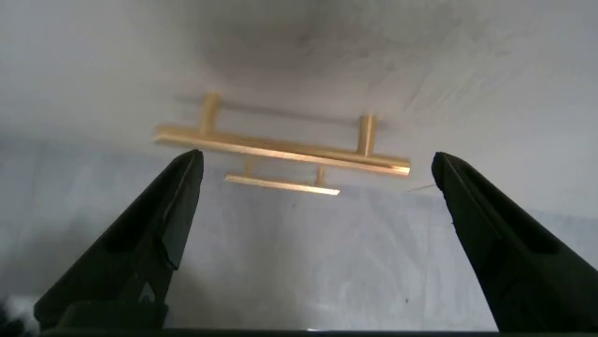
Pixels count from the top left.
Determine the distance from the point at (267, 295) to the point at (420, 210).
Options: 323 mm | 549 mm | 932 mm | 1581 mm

323 mm

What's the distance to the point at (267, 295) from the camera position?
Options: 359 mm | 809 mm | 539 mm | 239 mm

539 mm

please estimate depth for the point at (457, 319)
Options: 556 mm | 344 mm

556 mm

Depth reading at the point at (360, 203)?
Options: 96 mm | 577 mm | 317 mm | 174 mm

577 mm

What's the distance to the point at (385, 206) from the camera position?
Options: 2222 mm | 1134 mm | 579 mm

579 mm

